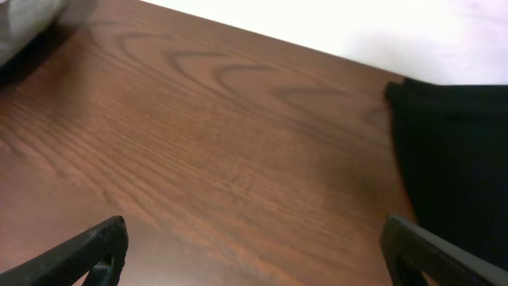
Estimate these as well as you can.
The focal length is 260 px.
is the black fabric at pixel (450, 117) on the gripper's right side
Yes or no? yes
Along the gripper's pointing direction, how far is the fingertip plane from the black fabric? around 11 inches
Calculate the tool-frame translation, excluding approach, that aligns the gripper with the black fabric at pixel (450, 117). right: 11 inches, down: 2 inches
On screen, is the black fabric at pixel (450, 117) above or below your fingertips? above
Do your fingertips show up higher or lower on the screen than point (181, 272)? higher
